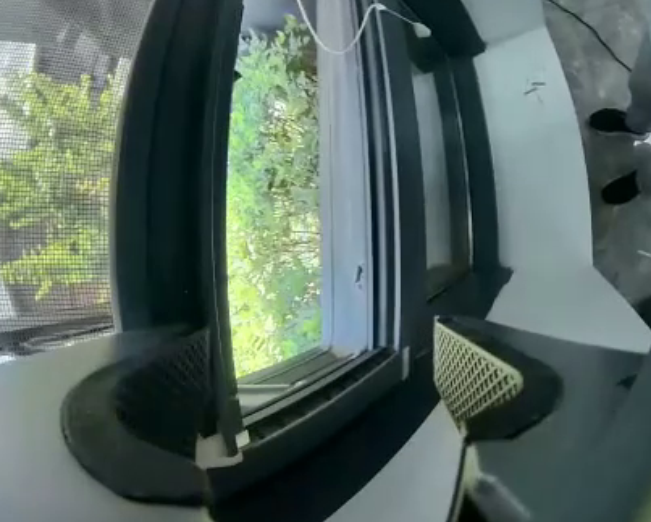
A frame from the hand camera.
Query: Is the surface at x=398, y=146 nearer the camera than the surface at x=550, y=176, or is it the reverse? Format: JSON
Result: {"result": "surface at x=398, y=146"}
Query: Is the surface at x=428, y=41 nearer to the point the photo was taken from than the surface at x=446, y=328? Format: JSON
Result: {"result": false}
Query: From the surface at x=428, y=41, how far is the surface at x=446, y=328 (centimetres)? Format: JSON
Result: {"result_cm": 86.6}
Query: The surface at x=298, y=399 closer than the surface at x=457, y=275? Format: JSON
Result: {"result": true}
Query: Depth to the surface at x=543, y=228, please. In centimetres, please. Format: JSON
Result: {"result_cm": 57.1}
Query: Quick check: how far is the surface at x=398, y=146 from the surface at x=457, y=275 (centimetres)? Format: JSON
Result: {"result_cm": 53.3}
